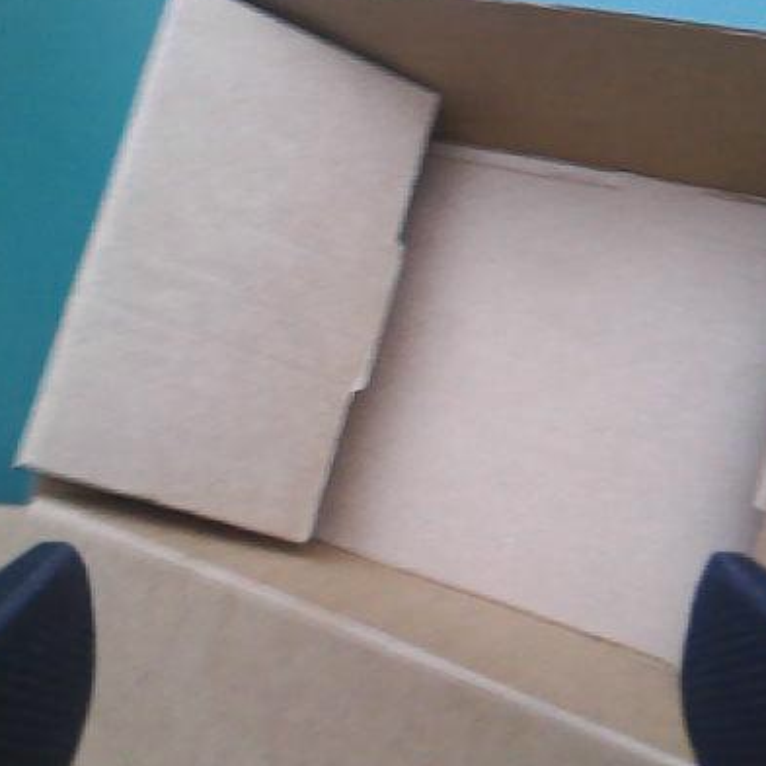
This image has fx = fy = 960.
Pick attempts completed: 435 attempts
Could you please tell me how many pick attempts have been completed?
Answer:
435 attempts
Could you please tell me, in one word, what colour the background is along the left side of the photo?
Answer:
Teal
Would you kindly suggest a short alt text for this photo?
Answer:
Open, empty cardboard box between gripper fingers
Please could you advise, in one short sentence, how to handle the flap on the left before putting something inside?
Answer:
Fold the flap gently outward along its crease to clear the opening.
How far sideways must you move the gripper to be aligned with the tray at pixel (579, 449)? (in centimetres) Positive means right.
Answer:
+7.5
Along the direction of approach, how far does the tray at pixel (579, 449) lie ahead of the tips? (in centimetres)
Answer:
23.2
